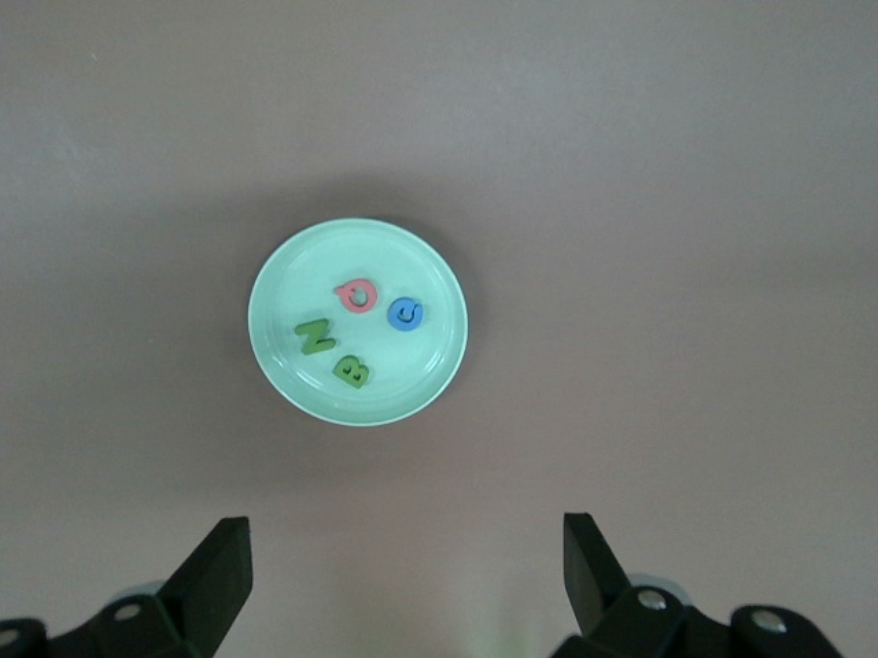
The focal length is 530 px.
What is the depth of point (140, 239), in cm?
47.3
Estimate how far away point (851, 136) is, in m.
0.466
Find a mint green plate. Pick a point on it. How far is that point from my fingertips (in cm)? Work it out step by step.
Where the fingertips would meet: pixel (407, 524), depth ≈ 16.4 cm
Mint green plate: pixel (409, 366), depth ≈ 51.7 cm
Ahead = object depth − fingertip depth = 51.7 − 16.4 = 35.3 cm
Right of the fingertips ≈ -2.1 cm
Down from the fingertips ≈ -2.5 cm
Distance = √(ahead² + right² + down²) = √(35.3² + (-2.1)² + (-2.5)²) = 35.5 cm
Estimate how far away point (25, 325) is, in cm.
49.3
